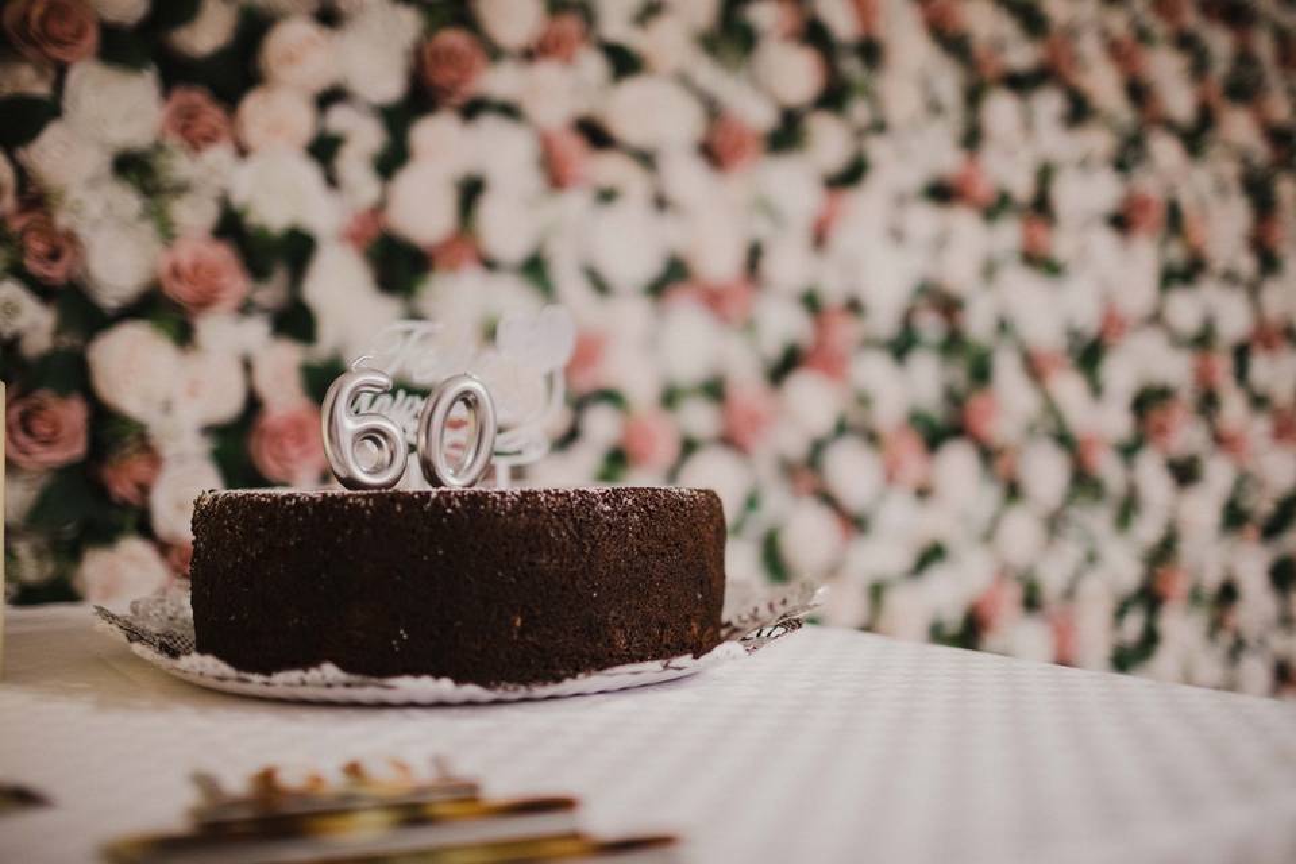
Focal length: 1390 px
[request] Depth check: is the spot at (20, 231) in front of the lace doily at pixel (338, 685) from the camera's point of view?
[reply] No
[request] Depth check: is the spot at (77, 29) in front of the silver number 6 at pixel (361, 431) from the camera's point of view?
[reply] No
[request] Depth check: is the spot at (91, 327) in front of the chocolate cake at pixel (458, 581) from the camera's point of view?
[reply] No
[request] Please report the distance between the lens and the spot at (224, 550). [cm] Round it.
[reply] The z-distance from the camera to the spot at (224, 550) is 65 centimetres.
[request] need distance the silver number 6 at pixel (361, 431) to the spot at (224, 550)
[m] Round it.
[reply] The straight-line distance between the silver number 6 at pixel (361, 431) and the spot at (224, 550) is 0.08 metres.
